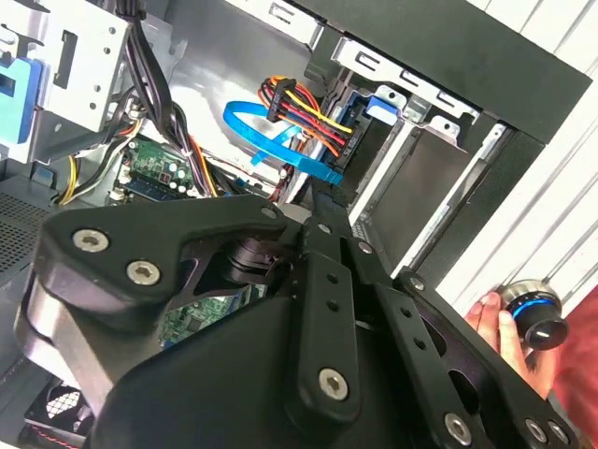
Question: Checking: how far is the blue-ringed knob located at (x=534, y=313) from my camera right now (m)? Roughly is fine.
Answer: 0.41 m.

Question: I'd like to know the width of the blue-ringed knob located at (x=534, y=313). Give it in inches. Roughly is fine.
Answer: 2 in.

